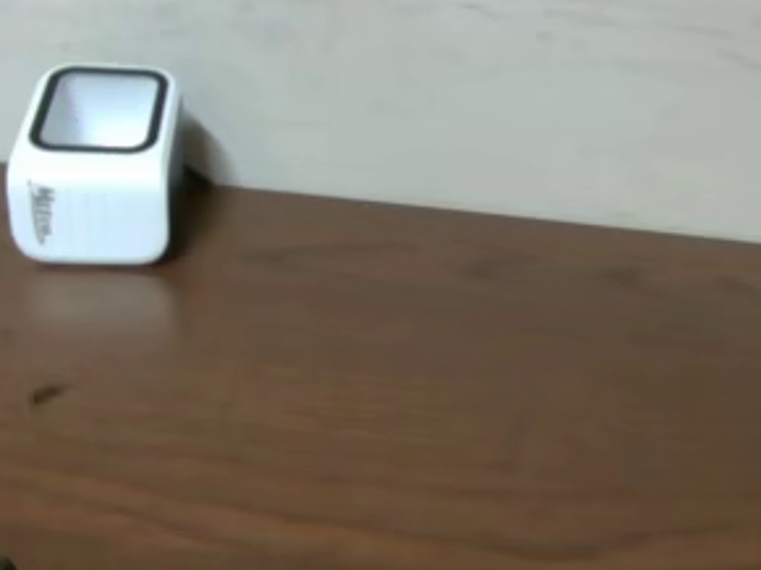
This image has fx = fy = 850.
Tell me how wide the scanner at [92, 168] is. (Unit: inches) About 3.6in across.
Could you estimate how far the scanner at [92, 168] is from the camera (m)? Around 0.471m.
